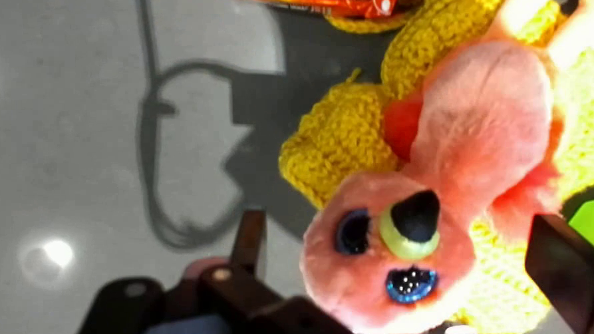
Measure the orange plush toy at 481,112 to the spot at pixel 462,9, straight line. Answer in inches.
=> 3.2
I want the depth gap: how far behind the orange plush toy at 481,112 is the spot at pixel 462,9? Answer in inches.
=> 2.1
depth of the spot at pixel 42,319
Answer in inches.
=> 15.5
